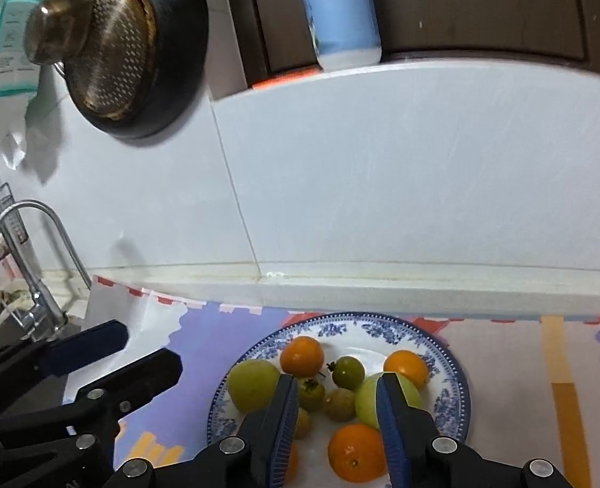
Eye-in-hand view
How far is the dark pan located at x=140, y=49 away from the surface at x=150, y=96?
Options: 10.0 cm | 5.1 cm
5.1 cm
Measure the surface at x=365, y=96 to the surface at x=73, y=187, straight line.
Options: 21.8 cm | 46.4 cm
46.4 cm
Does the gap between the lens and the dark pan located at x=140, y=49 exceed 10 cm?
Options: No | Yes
Yes
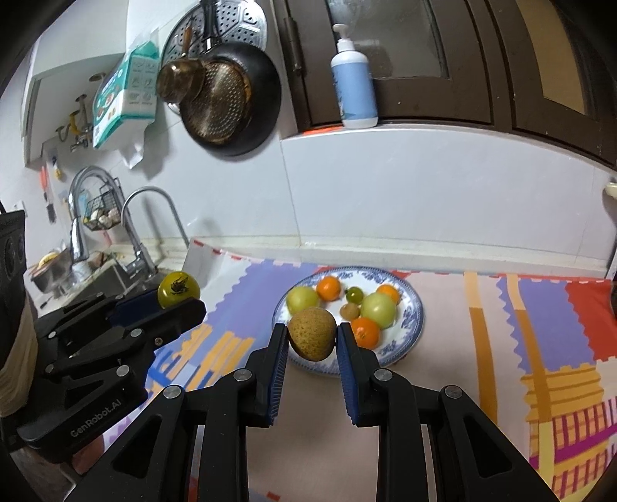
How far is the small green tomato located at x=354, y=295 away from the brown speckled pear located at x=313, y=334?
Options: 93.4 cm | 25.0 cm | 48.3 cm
25.0 cm
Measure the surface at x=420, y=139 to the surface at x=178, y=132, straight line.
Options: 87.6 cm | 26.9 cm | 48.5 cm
48.5 cm
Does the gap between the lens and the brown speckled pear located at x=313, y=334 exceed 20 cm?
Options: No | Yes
No
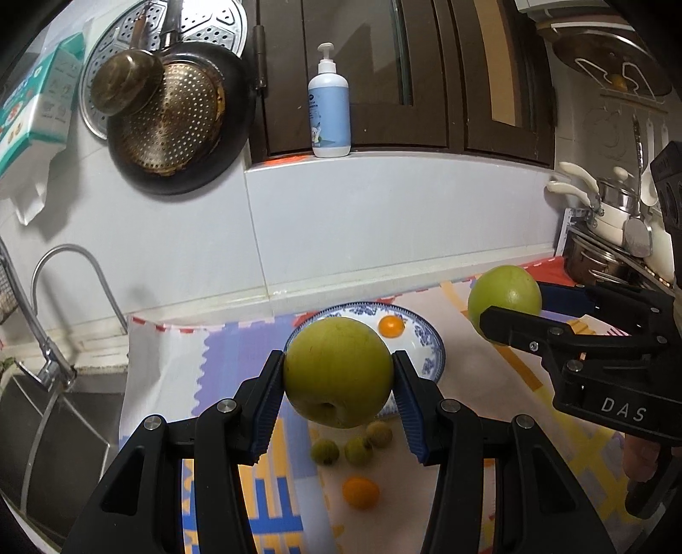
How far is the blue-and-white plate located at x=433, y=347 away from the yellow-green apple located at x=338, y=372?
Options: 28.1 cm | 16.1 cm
28.1 cm
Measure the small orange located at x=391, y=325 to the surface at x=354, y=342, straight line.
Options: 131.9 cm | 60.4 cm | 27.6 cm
27.6 cm
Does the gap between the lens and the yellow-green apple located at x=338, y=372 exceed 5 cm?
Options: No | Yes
Yes
